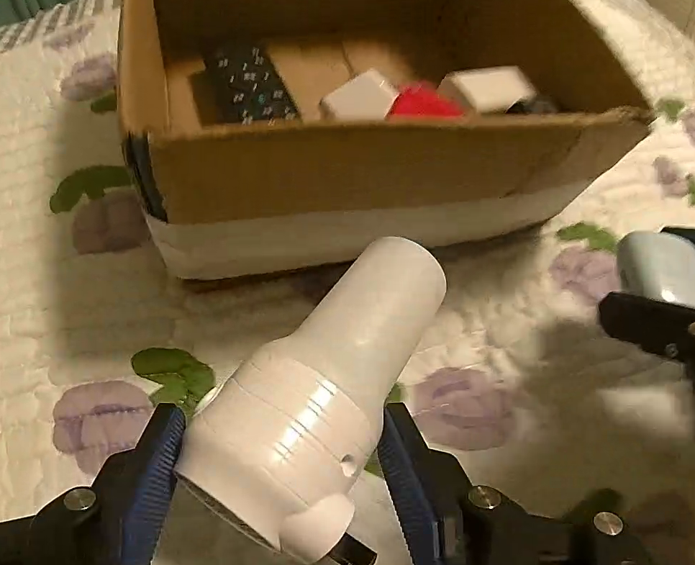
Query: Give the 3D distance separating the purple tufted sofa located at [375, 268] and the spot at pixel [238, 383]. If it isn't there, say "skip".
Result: skip
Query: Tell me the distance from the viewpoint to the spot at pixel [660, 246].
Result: about 0.151 m
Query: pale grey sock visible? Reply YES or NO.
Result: NO
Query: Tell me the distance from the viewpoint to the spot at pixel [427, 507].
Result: about 0.079 m
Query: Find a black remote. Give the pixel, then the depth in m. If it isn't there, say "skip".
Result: [250, 86], 0.223 m
